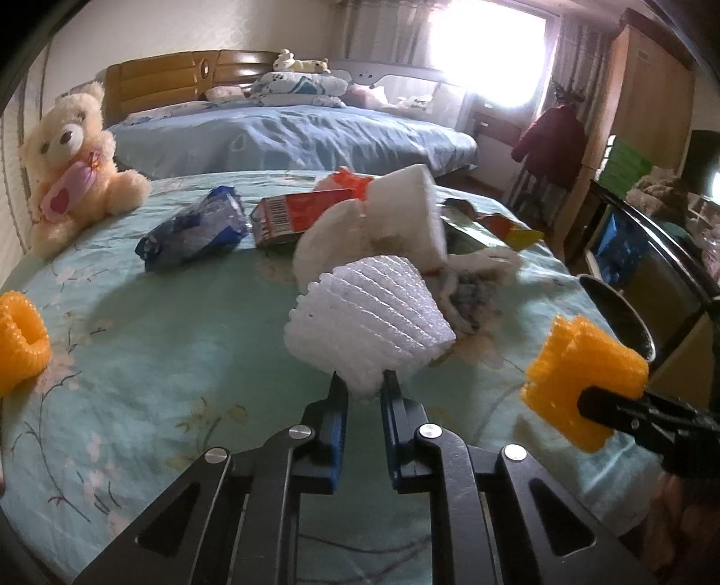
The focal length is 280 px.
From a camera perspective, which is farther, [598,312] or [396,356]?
[598,312]

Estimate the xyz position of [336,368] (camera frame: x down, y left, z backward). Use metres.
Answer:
(0.022, 0.010, -0.106)

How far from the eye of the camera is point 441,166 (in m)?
1.094

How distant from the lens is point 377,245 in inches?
7.05

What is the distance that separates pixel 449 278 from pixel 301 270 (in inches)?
3.81

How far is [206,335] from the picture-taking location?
0.164m

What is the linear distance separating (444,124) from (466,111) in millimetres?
197

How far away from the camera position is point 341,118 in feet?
1.984

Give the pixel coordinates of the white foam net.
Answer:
(367, 322)

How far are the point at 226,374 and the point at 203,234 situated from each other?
12.1 centimetres

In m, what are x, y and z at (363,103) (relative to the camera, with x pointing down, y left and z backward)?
(-1.617, 0.003, -1.777)

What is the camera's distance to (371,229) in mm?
180

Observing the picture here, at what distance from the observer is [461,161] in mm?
1333

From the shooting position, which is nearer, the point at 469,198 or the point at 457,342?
the point at 457,342

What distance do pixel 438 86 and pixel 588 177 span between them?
3.990ft

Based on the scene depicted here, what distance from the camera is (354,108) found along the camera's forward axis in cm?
167.8

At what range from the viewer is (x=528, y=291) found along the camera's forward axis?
0.264 meters

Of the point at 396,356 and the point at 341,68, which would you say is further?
the point at 341,68
